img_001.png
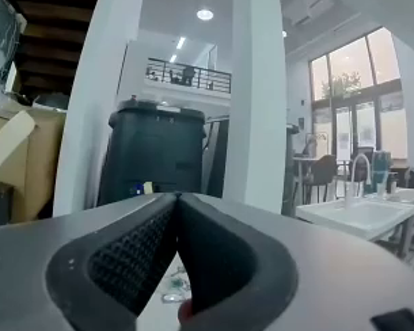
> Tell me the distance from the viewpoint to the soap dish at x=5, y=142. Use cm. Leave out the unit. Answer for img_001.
15
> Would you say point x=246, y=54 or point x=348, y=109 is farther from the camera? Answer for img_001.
point x=348, y=109
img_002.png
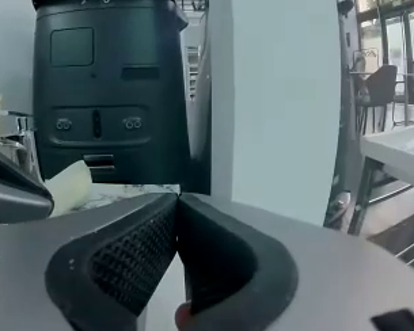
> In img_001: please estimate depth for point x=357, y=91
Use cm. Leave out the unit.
460
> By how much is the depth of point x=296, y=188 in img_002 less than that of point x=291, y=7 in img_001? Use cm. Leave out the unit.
398
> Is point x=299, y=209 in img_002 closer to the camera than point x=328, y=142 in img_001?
yep
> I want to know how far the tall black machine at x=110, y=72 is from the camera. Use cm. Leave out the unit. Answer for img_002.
53
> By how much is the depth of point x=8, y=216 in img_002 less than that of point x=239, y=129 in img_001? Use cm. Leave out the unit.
91
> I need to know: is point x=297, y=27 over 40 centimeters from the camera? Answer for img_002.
nope
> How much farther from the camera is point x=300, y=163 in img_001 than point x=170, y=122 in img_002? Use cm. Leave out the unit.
232
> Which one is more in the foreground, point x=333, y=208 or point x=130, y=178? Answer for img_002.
point x=130, y=178
